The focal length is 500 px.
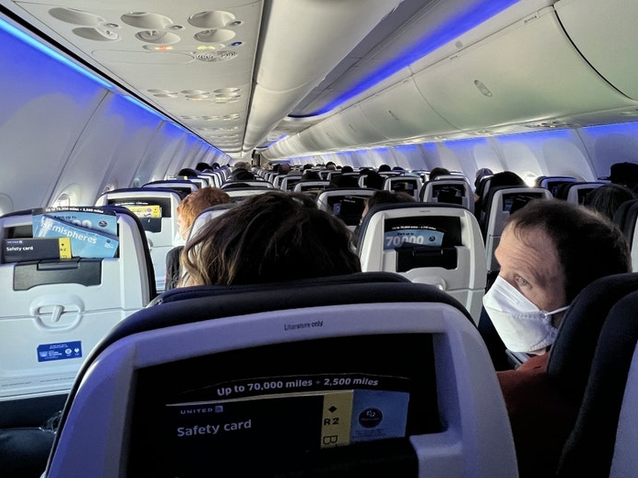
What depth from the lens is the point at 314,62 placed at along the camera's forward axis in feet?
15.3

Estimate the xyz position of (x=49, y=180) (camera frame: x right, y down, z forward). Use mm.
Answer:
(-3220, -701, 5888)

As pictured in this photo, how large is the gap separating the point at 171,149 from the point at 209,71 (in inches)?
446

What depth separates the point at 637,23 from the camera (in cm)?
348

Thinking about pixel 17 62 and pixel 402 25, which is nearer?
pixel 17 62

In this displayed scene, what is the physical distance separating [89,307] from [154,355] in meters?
2.14

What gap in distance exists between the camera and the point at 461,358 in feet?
2.68

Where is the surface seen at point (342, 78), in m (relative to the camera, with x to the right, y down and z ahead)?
(0.49, -3.32, 10.26)

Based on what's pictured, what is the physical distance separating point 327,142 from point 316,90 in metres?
9.13

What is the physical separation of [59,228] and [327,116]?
48.5 feet

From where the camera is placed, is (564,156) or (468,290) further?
(564,156)

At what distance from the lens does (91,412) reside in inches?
27.4

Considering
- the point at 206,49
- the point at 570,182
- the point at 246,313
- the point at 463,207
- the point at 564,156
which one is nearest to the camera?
the point at 246,313

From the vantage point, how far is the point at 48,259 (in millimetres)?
2468

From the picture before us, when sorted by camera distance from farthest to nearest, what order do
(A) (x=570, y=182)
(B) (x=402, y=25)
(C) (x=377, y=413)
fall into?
(A) (x=570, y=182)
(B) (x=402, y=25)
(C) (x=377, y=413)

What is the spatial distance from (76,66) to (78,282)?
3492mm

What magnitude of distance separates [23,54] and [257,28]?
2.14 m

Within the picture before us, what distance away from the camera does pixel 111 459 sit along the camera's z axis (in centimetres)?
72

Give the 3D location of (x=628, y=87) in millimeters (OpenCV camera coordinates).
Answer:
(2868, -1409, 4654)

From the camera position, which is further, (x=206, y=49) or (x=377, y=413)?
(x=206, y=49)

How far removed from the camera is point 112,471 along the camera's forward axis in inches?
28.4

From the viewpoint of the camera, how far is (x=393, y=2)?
10.3 feet

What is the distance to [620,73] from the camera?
4.38 meters
